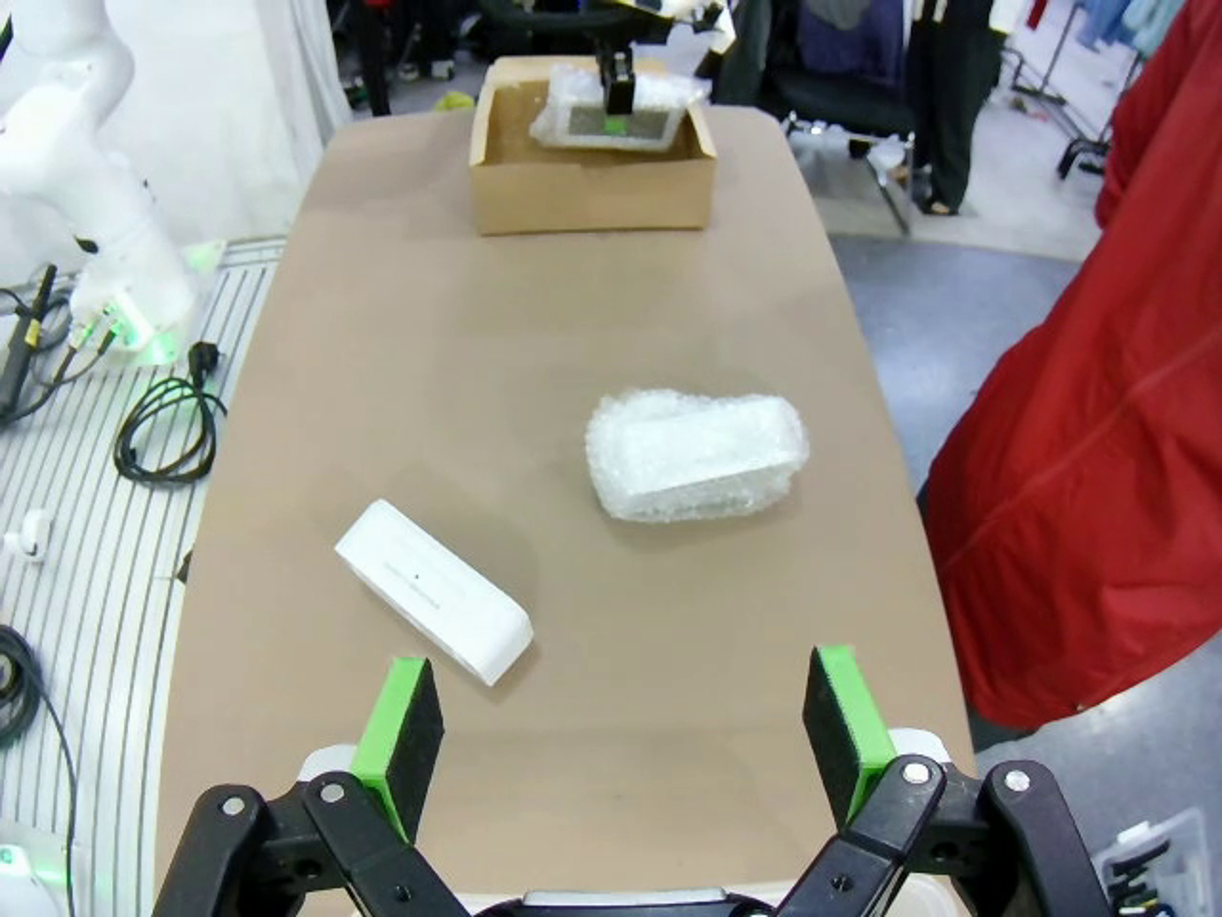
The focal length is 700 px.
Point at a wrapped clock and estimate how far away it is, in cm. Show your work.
Location: (694, 457)
Opposite edges: (587, 456), (808, 456)
Size in pixels = 808 - 587 = 221 px
Real size ≈ 15.5 cm
Distance = focal length × real size / size in pixels = 700 × 15.5 / 221 = 49.1 cm
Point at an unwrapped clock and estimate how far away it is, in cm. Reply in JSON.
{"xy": [432, 589], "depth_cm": 41.7}
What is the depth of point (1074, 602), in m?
0.47
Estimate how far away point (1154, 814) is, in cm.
116.2
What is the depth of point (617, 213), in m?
0.68
